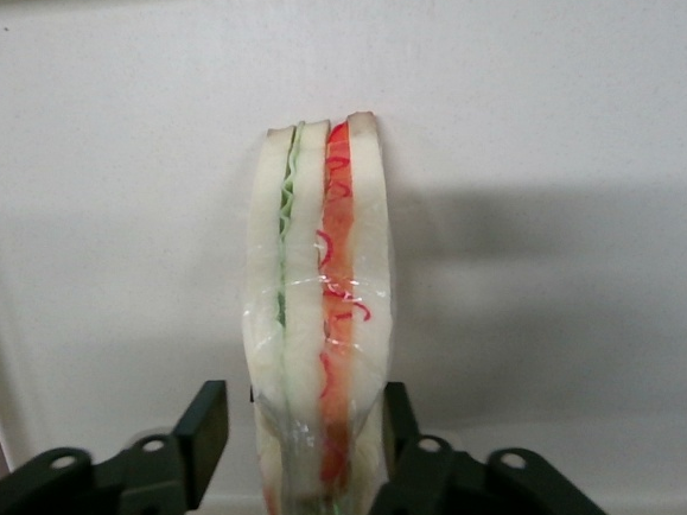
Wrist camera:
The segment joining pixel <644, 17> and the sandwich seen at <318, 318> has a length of 6.6 in.
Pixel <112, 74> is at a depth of 7.7 in.
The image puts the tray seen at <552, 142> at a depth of 7.4 in.
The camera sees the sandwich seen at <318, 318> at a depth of 5.8 in.
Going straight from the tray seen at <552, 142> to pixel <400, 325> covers 4.0 in.
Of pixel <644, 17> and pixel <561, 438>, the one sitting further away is pixel <561, 438>.
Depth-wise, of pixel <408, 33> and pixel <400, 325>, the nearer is pixel <408, 33>.
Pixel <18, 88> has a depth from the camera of 7.9 in.
